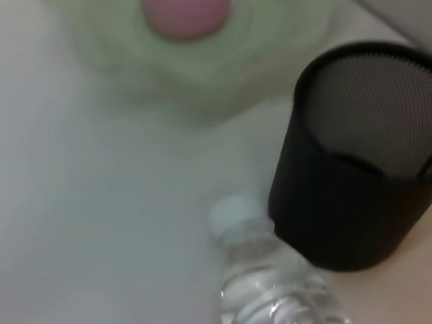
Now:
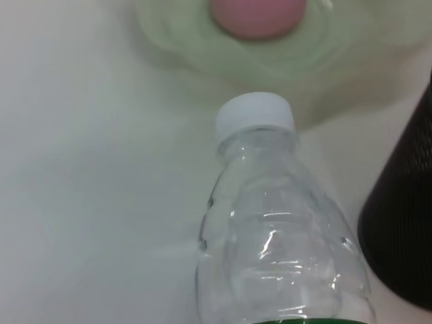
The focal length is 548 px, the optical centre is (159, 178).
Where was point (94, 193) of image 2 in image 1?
[44, 192]
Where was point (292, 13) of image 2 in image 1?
[213, 14]
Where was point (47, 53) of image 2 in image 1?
out of view
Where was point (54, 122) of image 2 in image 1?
[7, 130]
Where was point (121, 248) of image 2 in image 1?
[68, 238]
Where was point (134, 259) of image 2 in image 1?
[80, 247]
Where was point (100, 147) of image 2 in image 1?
[48, 150]
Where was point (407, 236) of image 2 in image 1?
[295, 215]
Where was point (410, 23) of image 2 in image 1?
[312, 20]
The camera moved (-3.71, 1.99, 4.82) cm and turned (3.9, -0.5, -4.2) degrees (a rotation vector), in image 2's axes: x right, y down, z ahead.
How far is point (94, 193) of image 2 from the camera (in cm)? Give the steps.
Match in image 1: (44, 192)
Lens distortion: small
With the camera's turn undone = (44, 192) rotated by (-3.9, 0.5, 4.2) degrees = (46, 221)
Parallax in x = 46 - 94 = -48 px
Pixels from centre = 46 - 159 = -113 px
Depth = (focal length × move right - pixels from centre × move ahead) / parallax = (548 × (-3.71) - (-113) × 4.82) / (-48) = (-2033.08 - (-544.66)) / (-48) = -1488.42 / (-48) = 31.0 cm
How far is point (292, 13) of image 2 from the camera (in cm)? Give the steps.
Match in image 1: (213, 14)
Lens distortion: small
With the camera's turn undone = (213, 14) rotated by (-3.9, 0.5, 4.2) degrees = (227, 58)
Parallax in x = 227 - 292 = -65 px
Pixels from centre = 227 - 159 = 68 px
Depth = (focal length × move right - pixels from centre × move ahead) / parallax = (548 × (-3.71) - 68 × 4.82) / (-65) = (-2033.08 - 327.76) / (-65) = -2360.84 / (-65) = 36.3 cm
